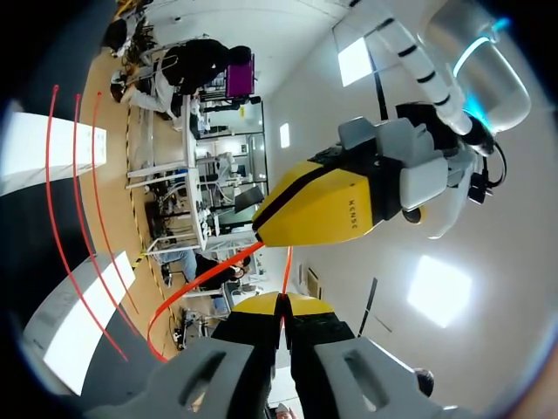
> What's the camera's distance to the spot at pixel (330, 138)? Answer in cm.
262.8
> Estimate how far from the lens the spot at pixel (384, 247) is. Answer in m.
1.863
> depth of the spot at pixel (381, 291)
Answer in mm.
1923
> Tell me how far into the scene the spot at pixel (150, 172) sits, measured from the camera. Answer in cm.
142.0
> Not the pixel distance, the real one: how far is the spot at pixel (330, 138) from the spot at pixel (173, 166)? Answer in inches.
87.8
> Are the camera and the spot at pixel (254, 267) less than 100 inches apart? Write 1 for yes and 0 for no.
0
